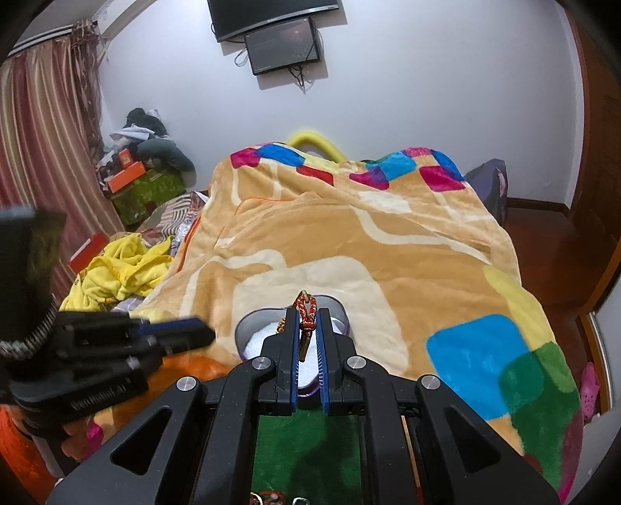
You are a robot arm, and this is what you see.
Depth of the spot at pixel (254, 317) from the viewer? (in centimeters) approx. 22.0 cm
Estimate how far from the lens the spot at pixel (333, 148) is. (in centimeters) approx. 133.0 cm
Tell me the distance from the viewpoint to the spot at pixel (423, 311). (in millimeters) approx. 208 mm
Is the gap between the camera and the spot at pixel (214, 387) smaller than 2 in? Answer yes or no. no
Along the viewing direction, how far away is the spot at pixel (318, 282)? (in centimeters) approx. 27.9 cm
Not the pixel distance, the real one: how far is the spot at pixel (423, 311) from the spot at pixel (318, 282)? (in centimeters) approx. 12.4 cm
